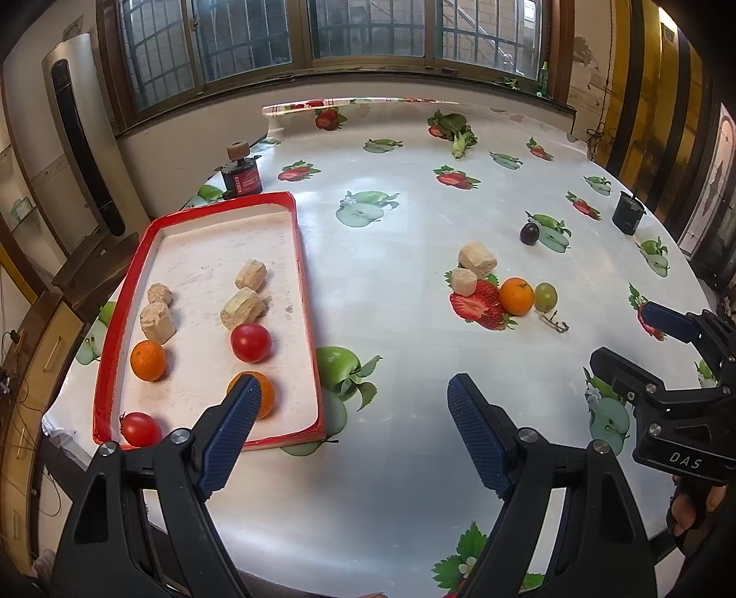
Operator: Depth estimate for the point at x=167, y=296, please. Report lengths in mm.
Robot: The camera is 246 millimeters from the point at x=167, y=296.
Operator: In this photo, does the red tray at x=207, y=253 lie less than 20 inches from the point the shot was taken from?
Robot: Yes
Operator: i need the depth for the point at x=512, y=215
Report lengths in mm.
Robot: Its depth is about 344 millimeters.
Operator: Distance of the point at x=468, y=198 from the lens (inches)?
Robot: Roughly 14.6 inches from the viewpoint.
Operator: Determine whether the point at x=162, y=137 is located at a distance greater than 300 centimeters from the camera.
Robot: No
